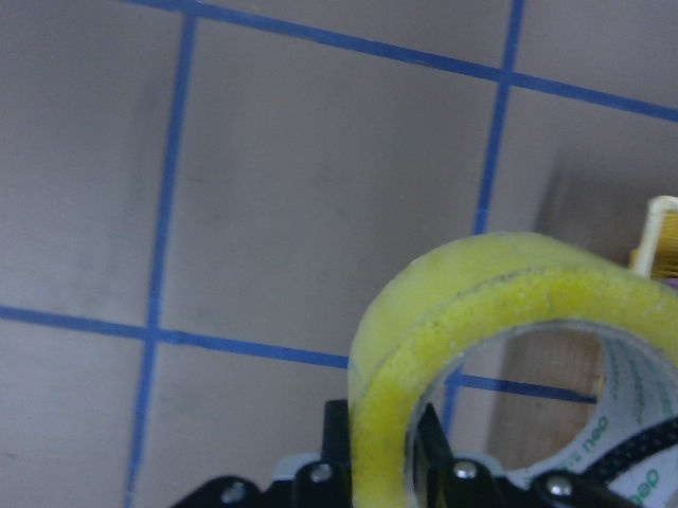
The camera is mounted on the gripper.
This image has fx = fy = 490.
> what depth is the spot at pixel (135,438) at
~37.6 cm
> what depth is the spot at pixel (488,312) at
~12.4 cm
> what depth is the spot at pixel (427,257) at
~17.0 cm
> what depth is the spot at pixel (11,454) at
~36.9 cm
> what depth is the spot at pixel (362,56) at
~36.1 cm
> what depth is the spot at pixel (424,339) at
~12.7 cm
